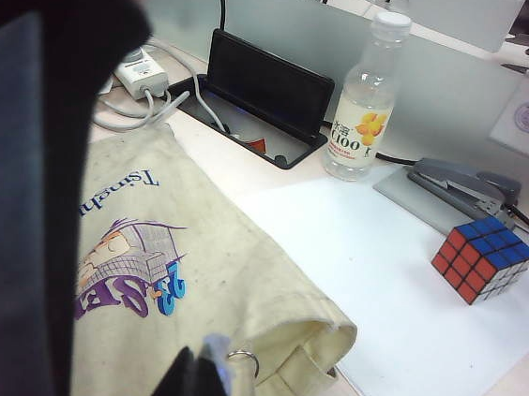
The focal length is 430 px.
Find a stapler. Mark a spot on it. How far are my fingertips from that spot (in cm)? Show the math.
Where the fingertips would meet: pixel (194, 353), depth ≈ 9.6 cm
Stapler: pixel (477, 193), depth ≈ 51.3 cm
Forward = object depth − fingertip depth = 51.3 − 9.6 = 41.7 cm
Right of the fingertips ≈ 30.0 cm
Down from the fingertips ≈ -3.0 cm
Straight-line distance = √(forward² + right² + down²) = √(41.7² + 30.0² + (-3.0)²) = 51.5 cm
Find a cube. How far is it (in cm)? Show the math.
Position in the image: (482, 258)
Edges: (453, 230), (510, 286)
Size in pixels = √((510 − 453)² + (286 − 230)²) = 80 px
Real size ≈ 8.1 cm
Distance = focal length × real size ÷ size in pixels = 430 × 8.1 ÷ 80 = 43.5 cm
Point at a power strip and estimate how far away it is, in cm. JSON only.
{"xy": [138, 72], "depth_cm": 63.3}
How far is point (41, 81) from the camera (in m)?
0.073
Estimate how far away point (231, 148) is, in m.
0.591
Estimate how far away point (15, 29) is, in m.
0.077
